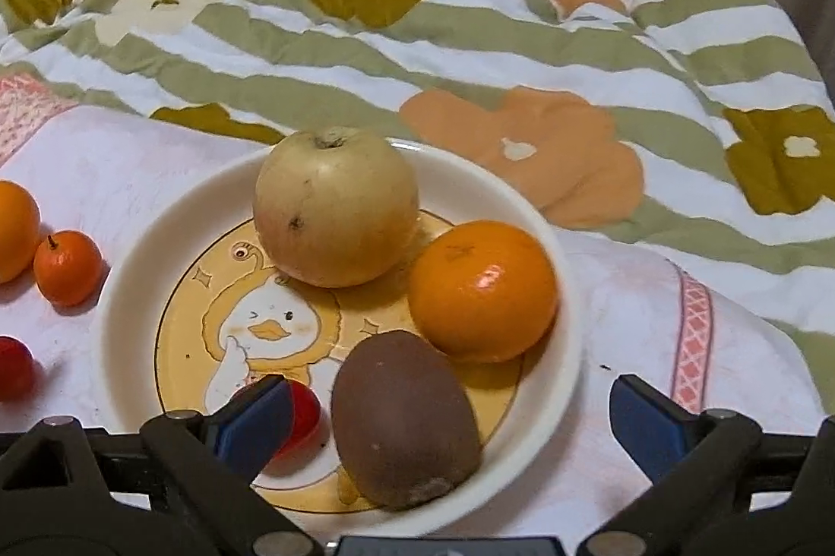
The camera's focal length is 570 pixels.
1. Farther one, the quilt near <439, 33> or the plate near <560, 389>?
quilt
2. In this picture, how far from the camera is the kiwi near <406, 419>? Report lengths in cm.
17.5
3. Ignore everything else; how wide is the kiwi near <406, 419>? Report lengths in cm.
4.8
